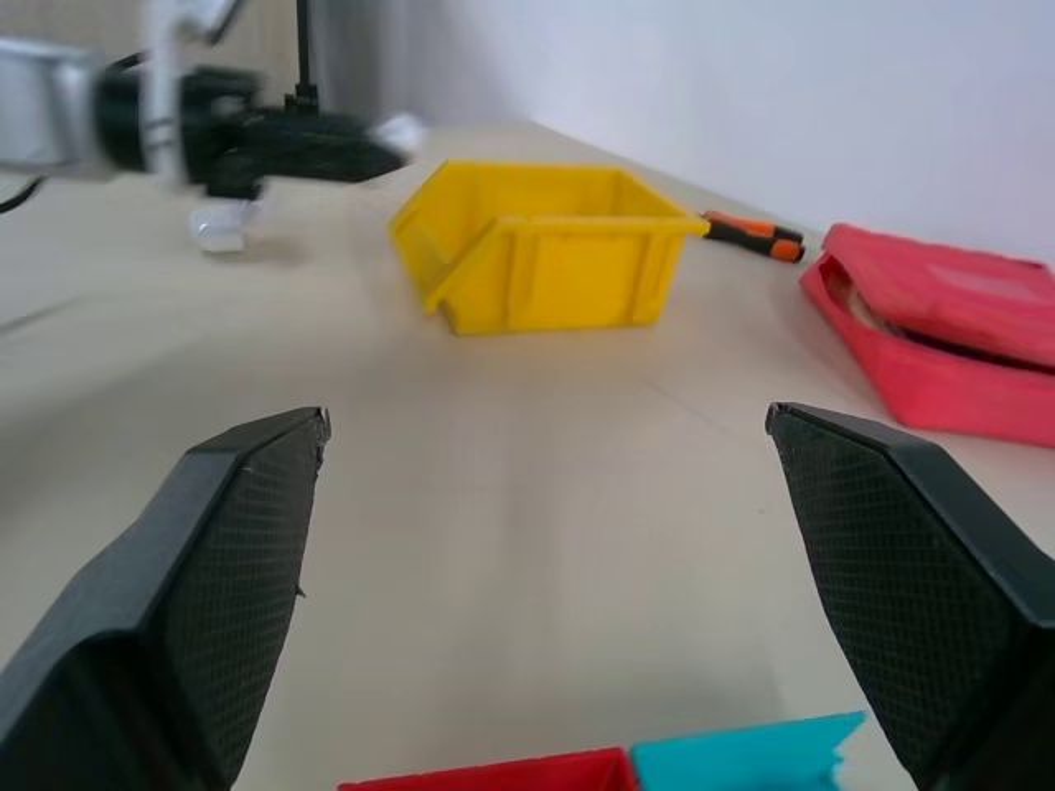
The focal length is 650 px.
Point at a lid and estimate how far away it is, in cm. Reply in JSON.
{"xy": [914, 300], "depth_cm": 41.1}
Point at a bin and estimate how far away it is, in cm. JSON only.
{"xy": [515, 248], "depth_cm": 38.0}
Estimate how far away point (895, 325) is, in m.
0.418
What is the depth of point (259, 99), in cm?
31.6
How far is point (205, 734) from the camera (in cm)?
6.2
